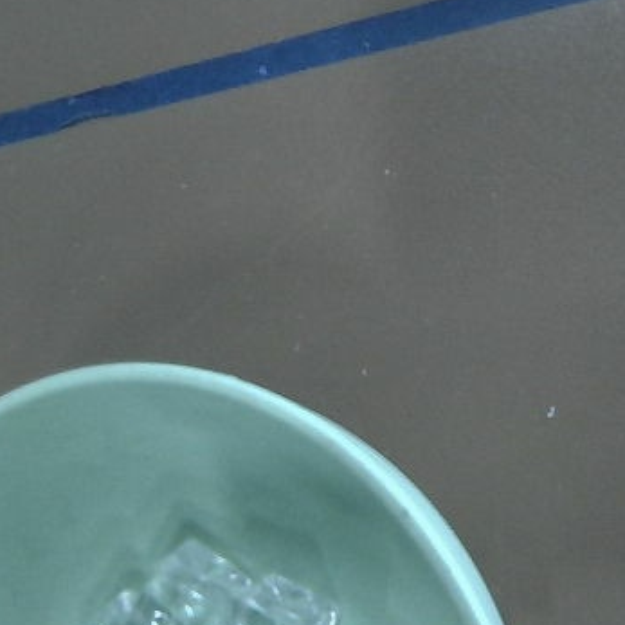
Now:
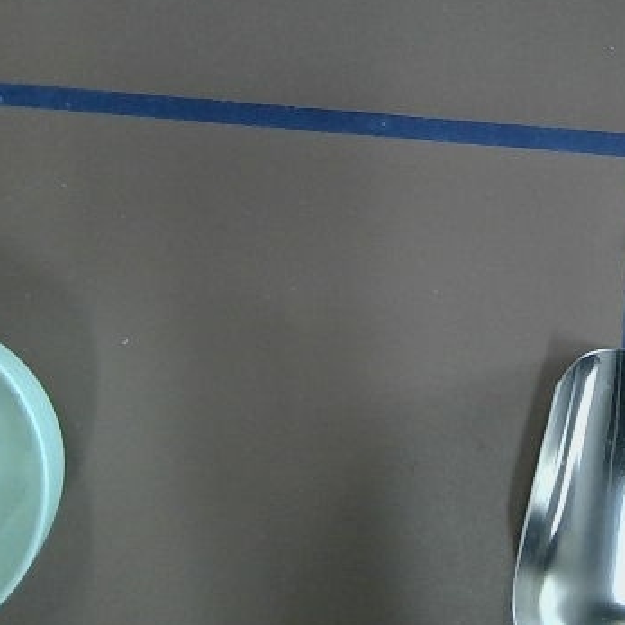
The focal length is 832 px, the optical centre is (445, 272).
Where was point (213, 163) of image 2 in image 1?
out of view
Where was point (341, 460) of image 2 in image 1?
out of view
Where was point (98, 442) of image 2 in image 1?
out of view
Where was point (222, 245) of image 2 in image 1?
out of view
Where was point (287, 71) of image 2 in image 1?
out of view
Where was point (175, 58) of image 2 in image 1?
out of view
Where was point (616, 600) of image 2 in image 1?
out of view
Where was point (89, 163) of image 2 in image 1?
[416, 125]
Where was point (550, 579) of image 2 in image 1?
out of view
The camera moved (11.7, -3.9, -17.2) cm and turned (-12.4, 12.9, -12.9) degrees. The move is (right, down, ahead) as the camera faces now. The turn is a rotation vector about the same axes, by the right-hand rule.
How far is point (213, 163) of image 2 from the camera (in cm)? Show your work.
Same point in image 1: out of view, so can't triangulate
Depth ≈ 36.5 cm
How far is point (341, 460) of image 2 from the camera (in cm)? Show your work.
Same point in image 1: out of view, so can't triangulate
Depth ≈ 37.0 cm
